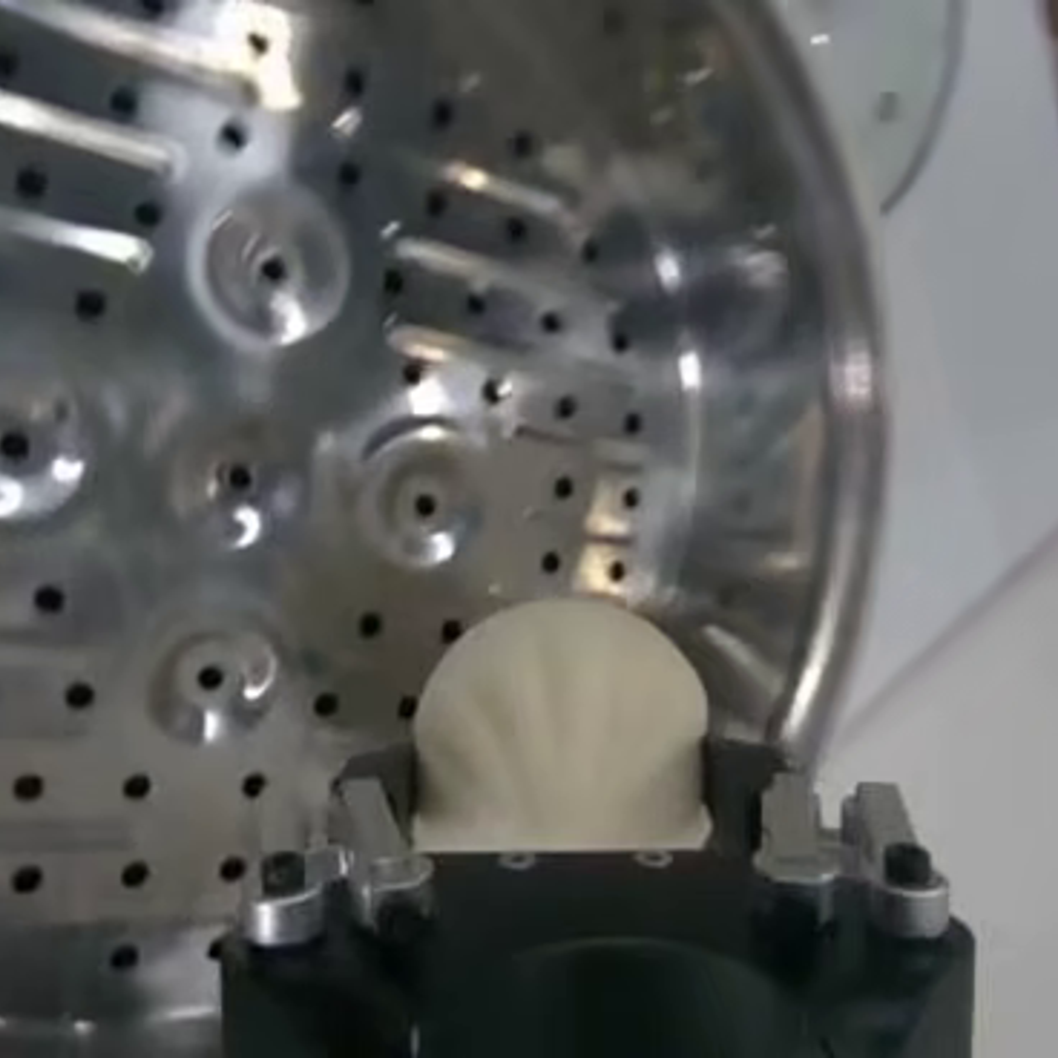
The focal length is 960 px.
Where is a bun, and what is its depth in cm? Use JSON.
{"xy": [556, 717], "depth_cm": 22.7}
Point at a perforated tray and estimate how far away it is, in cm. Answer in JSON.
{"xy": [27, 435], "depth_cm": 21.7}
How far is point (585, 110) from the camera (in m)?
0.27
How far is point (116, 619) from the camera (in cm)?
23.2
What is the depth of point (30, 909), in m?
0.23
